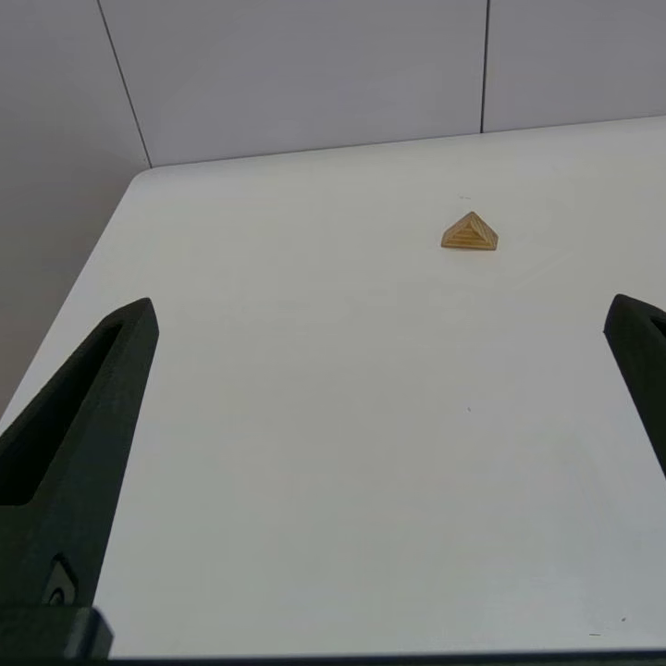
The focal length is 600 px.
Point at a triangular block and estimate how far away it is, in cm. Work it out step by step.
Pixel: (470, 230)
Edge pixels: (445, 229), (494, 232)
Apparent span = sqrt((494 - 445)^2 + (232 - 229)^2) = 49 px
Actual span ≈ 4.2 cm
Depth = focal length * actual span / apparent span = 600 * 4.2 / 49 = 51.4 cm
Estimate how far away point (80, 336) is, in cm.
47.8
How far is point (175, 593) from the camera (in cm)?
30.6
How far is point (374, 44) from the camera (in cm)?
64.0
